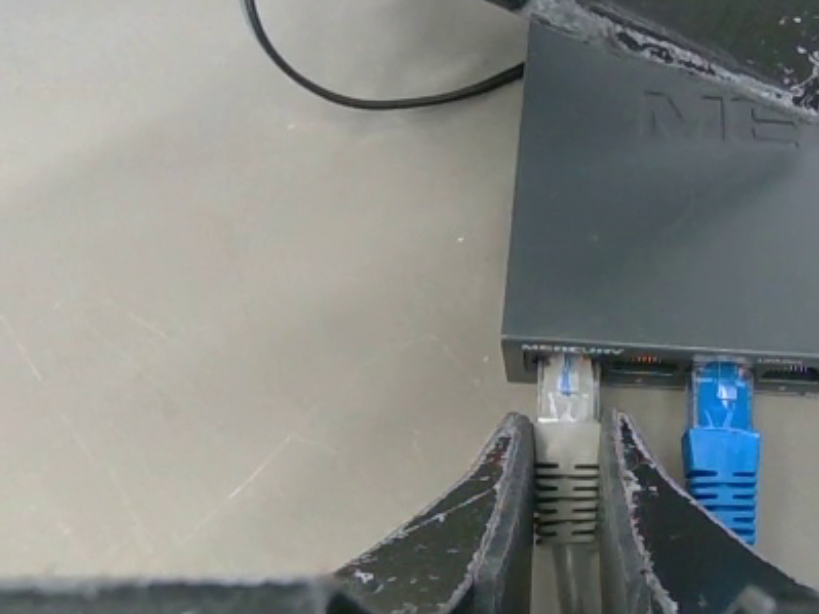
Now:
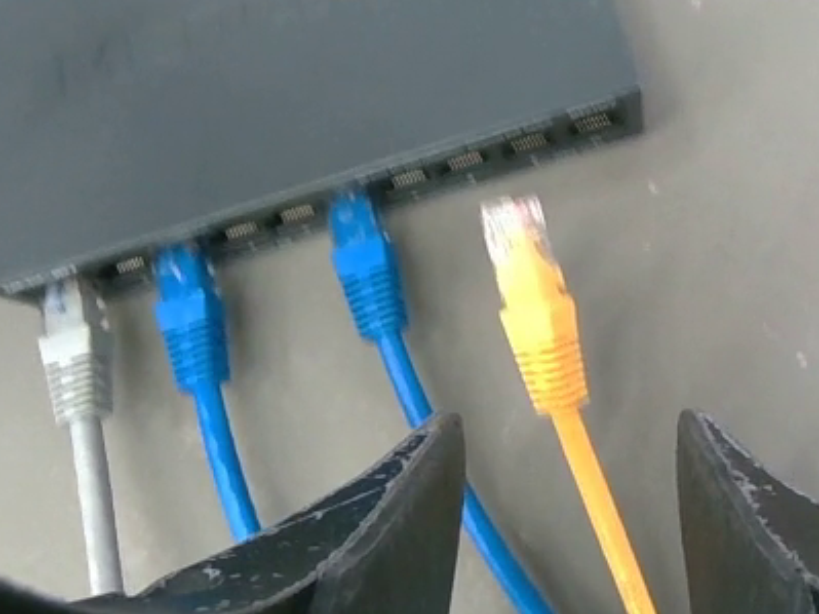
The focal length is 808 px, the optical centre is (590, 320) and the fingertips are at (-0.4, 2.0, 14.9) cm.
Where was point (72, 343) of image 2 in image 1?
[578, 444]
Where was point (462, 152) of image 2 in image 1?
out of view
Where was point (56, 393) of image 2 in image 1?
[548, 504]
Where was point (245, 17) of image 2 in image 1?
out of view
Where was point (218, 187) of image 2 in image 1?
[804, 321]
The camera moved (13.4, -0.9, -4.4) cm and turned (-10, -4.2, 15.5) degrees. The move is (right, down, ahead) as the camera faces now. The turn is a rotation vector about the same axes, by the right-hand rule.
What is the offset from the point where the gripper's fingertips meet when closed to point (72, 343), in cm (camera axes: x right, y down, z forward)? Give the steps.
Same point in image 1: (578, 444)
Lens distortion: small
With the camera's turn undone = (578, 444) rotated by (10, 4.2, -15.5) degrees = (651, 295)
Parallax in x = 651 - 72 = 579 px
Pixels from centre = 651 - 590 = 61 px
Depth = (focal length * move right - pixels from centre * move ahead) / parallax = (808 * 13.4 - 61 * (-4.4)) / 579 = (10827.2 - (-268.4)) / 579 = 11095.6 / 579 = 19.2 cm
Right of the camera ~ -12.5 cm
Down from the camera ~ 0.6 cm
From the fingertips = (right, down, depth) - fingertips = (-12.5, 0.6, 19.2) - (-0.4, 2.0, 14.9) = (-12.1, -1.4, 4.3) cm
Between the fingers? no
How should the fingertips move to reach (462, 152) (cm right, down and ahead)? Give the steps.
Same point in image 1: out of view, so can't triangulate
Estimated depth ~ 18.6 cm
Right of the camera = (x - centre x) * depth / focal length = (462 - 590) * 18.6 / 808 = -2.9 cm
Down from the camera = (y - centre y) * depth / focal length = (152 - 320) * 18.6 / 808 = -3.9 cm
From the fingertips = (right, down, depth) - fingertips = (-2.9, -3.9, 18.6) - (-0.4, 2.0, 14.9) = (-2.5, -5.9, 3.7) cm
Between the fingers? no
